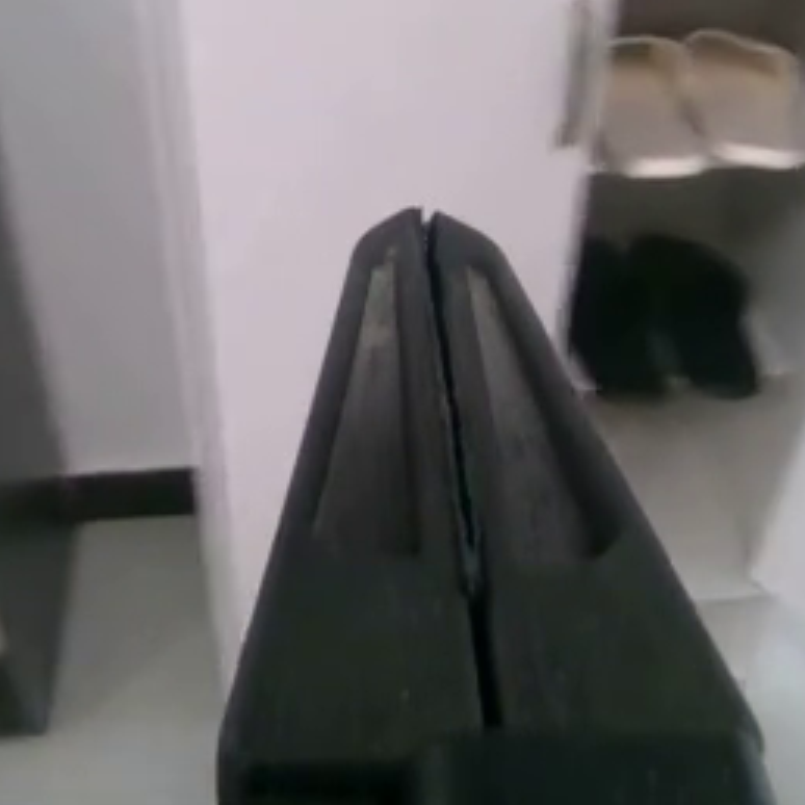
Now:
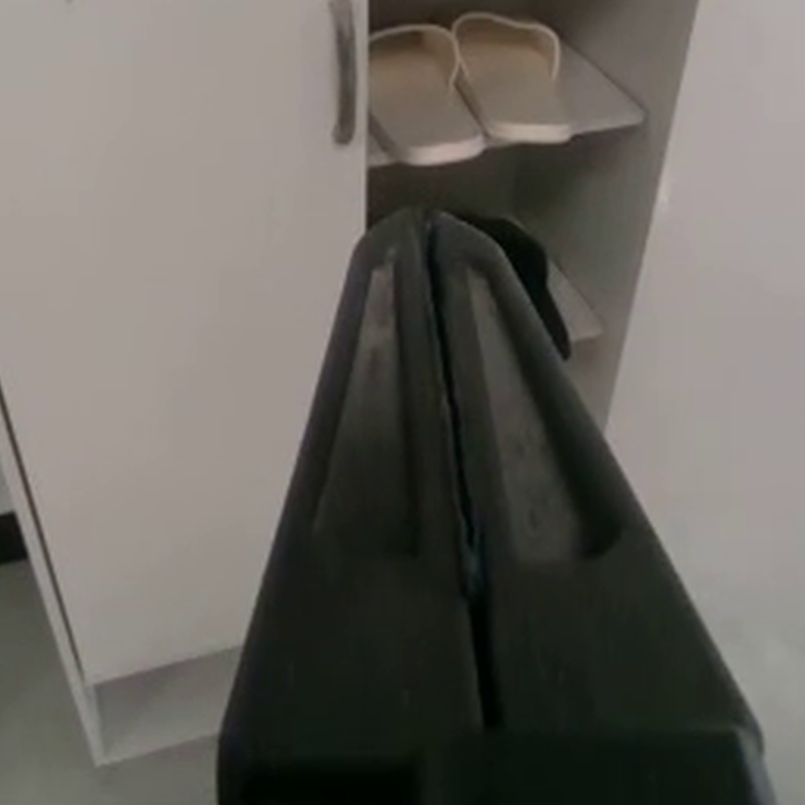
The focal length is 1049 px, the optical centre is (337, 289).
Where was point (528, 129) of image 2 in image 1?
[754, 153]
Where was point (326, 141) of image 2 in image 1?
[545, 144]
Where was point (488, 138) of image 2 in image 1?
[711, 158]
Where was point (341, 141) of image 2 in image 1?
[561, 145]
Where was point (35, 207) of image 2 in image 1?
[264, 176]
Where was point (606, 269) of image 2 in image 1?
out of view
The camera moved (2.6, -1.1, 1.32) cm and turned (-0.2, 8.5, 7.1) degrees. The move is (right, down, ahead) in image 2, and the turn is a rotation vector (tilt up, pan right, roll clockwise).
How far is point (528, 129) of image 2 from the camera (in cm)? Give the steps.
Match in image 1: (754, 153)
Lens distortion: small
Corrected for the turn = (754, 153) rotated by (0.2, -8.5, -7.1) degrees = (564, 116)
Parallax in x = 564 - 528 = 36 px
Pixels from centre = 564 - 337 = 227 px
Depth = (focal length × move right - pixels from centre × move ahead) / parallax = (1049 × 2.6 - 227 × 1.32) / 36 = (2727.4 - 299.64) / 36 = 2427.76 / 36 = 67.4 cm
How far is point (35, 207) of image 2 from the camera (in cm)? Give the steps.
Match in image 1: (264, 176)
Lens distortion: small
Corrected for the turn = (264, 176) rotated by (0.2, -8.5, -7.1) degrees = (91, 190)
Parallax in x = 91 - 35 = 56 px
Pixels from centre = 91 - 337 = -246 px
Depth = (focal length × move right - pixels from centre × move ahead) / parallax = (1049 × 2.6 - (-246) × 1.32) / 56 = (2727.4 - (-324.72)) / 56 = 3052.12 / 56 = 54.5 cm
